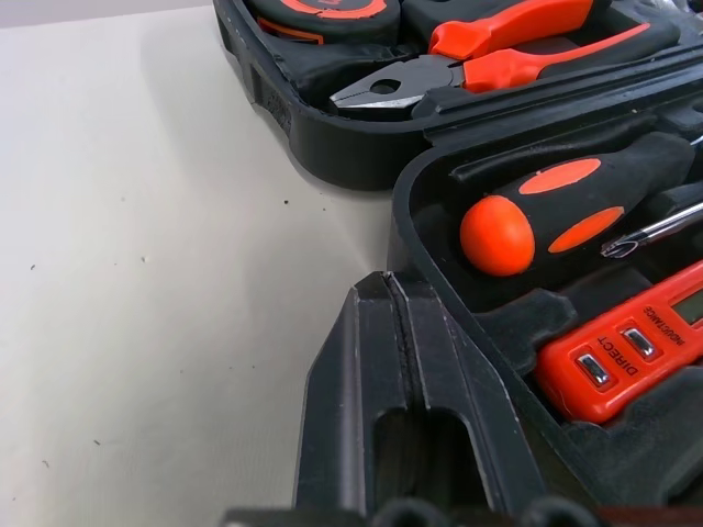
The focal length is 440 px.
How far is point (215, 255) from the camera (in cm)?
13.3
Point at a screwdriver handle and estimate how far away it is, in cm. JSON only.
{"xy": [549, 214], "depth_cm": 11.2}
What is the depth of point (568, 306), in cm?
9.7
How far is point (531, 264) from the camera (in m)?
0.12
